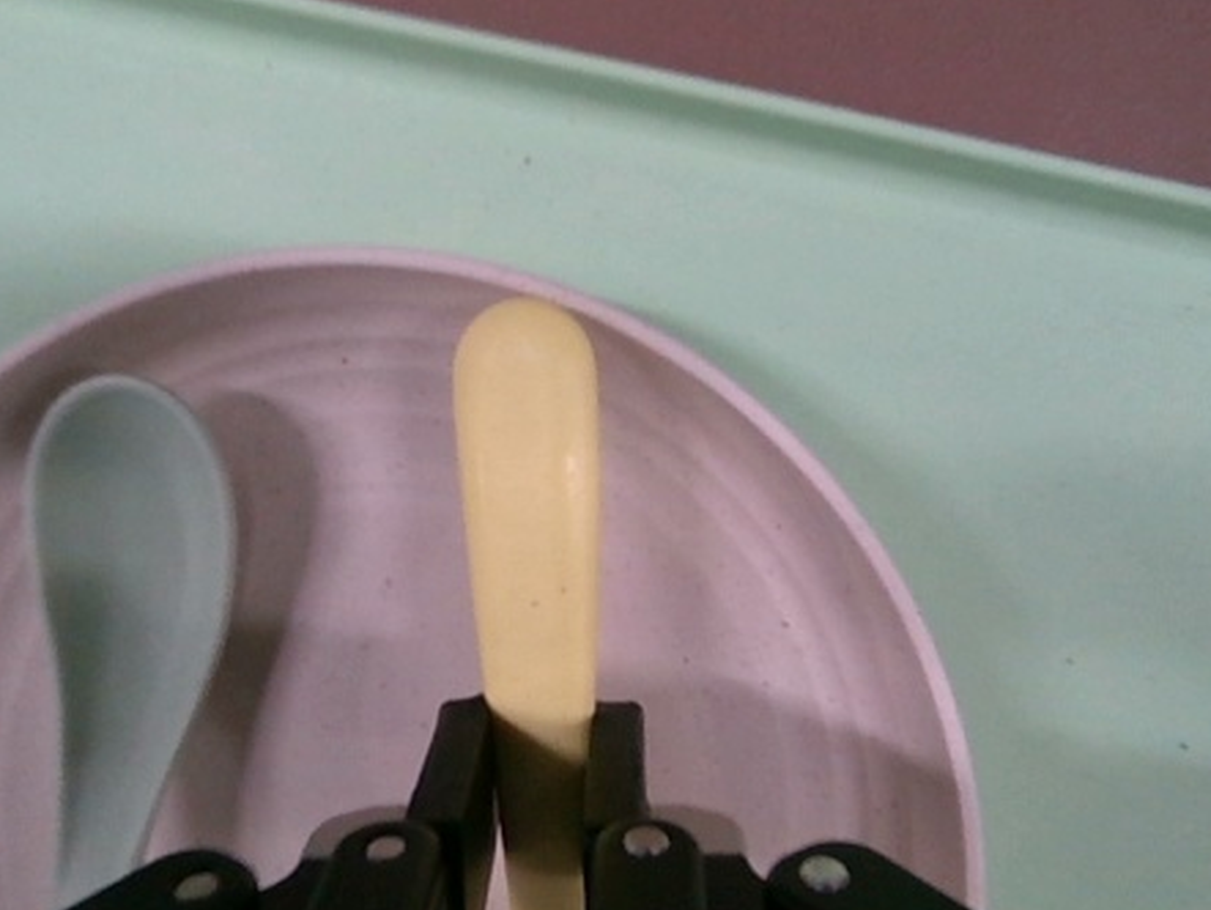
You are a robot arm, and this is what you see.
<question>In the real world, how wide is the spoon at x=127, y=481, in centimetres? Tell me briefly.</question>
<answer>Best guess: 3.2 cm.</answer>
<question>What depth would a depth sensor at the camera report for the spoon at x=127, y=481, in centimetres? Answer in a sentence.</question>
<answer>The camera is 18.2 cm from the spoon at x=127, y=481.</answer>
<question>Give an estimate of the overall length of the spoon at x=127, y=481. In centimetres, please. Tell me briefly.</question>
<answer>Around 7.4 cm, longest side.</answer>
